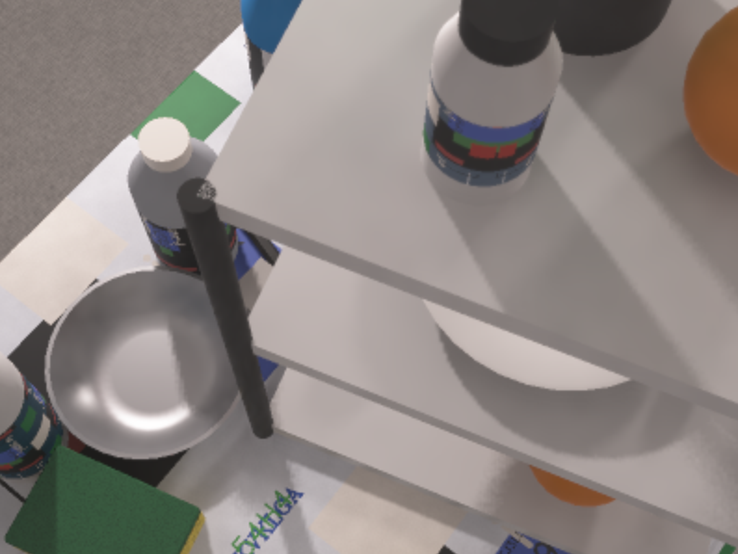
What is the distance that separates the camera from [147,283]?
723 millimetres

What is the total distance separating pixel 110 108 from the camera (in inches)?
68.44

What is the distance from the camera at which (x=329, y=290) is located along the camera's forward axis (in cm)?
55.7

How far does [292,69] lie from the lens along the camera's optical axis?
424 mm

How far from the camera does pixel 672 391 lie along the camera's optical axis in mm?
384

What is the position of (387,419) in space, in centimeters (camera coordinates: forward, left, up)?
(69.3, -1.2, -9.4)

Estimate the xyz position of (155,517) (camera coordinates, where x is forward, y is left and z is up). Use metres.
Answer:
(0.649, 0.132, -0.149)

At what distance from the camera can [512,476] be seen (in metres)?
0.678

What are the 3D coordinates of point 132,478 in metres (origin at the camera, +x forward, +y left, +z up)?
(0.659, 0.148, -0.127)

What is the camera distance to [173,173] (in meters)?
0.634

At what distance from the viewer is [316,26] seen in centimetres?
43.2

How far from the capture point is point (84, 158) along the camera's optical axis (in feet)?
5.578
